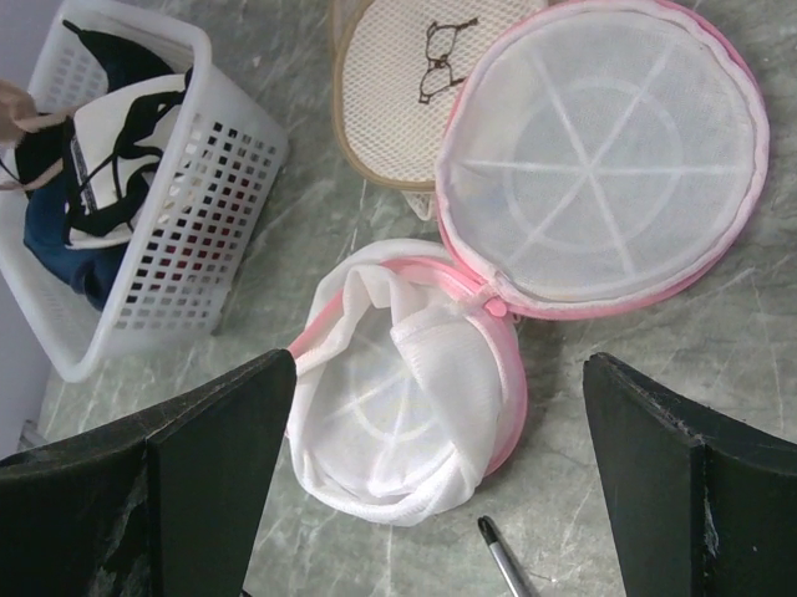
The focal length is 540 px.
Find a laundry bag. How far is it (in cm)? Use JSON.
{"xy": [602, 164], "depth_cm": 27.8}
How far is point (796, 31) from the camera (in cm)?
24.2
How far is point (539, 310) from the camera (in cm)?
26.0
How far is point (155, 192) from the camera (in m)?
0.347
